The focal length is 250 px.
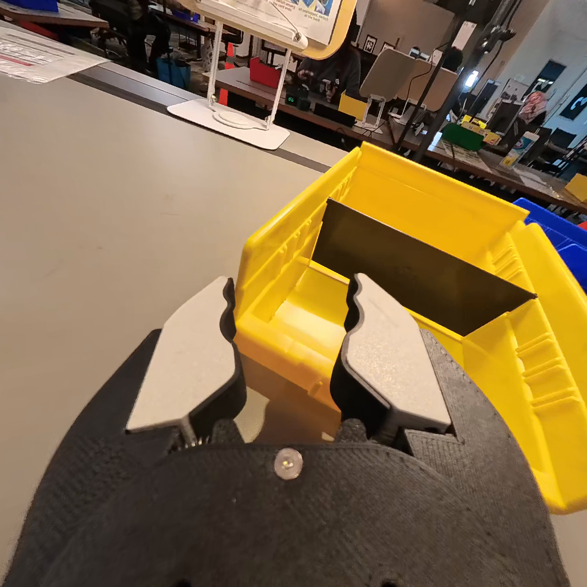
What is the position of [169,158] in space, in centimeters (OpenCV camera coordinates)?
(-18.4, -20.1, 36.6)

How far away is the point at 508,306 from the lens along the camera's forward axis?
22.4cm

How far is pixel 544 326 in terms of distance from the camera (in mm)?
187

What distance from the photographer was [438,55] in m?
2.630

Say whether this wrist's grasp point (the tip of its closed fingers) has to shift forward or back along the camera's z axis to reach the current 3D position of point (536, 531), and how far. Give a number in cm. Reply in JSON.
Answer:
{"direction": "back", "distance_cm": 10.0}

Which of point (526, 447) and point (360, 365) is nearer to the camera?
point (360, 365)

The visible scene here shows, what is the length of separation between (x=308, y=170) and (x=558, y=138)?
7.300m

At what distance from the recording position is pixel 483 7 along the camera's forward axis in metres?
1.098

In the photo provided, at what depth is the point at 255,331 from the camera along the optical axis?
148 mm

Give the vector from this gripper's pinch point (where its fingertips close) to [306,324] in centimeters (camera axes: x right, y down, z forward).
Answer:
(1.3, 3.7, 7.9)

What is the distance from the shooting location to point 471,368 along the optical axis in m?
0.226

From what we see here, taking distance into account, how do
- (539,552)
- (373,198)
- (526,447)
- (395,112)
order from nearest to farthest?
(539,552), (526,447), (373,198), (395,112)

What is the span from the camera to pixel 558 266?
0.687 feet

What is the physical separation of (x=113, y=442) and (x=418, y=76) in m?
2.303

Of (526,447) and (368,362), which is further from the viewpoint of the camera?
(526,447)

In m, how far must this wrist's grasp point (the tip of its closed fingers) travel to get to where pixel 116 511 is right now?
0.115

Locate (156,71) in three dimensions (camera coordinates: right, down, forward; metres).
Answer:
(-1.878, -3.039, 3.365)

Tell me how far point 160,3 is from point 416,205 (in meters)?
4.419

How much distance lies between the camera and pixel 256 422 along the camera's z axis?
165mm

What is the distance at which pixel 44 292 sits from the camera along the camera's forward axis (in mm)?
185

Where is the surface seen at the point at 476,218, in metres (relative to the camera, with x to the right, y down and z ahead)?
(0.228, -0.094, 0.307)

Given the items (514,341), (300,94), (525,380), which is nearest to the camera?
(525,380)

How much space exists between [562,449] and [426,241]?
26.3cm

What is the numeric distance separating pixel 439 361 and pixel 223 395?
0.217ft

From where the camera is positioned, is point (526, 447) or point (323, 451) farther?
point (526, 447)

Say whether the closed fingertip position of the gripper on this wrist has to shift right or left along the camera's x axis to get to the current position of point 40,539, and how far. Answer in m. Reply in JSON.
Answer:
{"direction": "left", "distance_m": 0.044}

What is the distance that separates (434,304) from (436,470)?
0.761ft
